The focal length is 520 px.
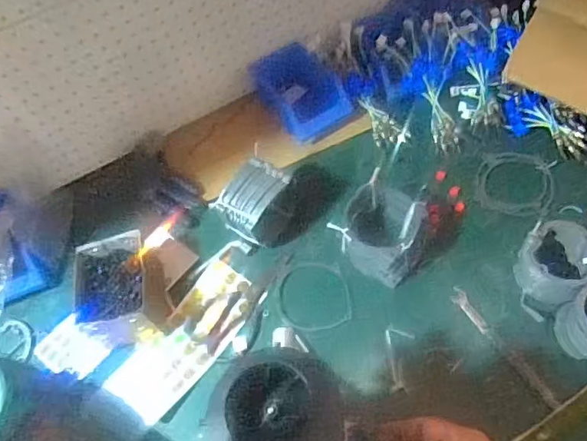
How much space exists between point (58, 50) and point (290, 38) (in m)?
0.392

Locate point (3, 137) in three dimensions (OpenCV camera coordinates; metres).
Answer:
(-0.459, -0.132, 0.847)

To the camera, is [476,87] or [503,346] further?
[476,87]

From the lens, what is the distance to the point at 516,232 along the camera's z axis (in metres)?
0.810

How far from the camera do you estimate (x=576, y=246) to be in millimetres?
722

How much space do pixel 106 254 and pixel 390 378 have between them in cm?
45.1

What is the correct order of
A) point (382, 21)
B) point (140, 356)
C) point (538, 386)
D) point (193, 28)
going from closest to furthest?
point (538, 386)
point (140, 356)
point (193, 28)
point (382, 21)

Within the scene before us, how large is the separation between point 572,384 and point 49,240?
0.809m

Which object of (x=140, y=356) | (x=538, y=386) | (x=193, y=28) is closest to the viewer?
(x=538, y=386)

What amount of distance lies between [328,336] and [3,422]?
602 millimetres

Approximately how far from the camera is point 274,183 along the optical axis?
2.593ft

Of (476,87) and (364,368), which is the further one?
(476,87)

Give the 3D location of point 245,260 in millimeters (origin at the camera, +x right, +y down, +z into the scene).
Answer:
(-77, 64, 837)

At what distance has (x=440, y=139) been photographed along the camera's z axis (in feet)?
2.940

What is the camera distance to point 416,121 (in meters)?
0.908

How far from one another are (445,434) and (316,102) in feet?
2.138

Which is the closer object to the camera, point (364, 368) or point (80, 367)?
point (364, 368)

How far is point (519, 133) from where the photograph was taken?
88.0 centimetres

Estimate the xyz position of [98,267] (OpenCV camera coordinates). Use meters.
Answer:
(-0.286, 0.069, 0.781)

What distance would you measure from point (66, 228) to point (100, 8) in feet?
1.150

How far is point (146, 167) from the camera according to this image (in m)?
0.937

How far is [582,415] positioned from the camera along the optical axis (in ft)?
4.335

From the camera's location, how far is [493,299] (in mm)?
753
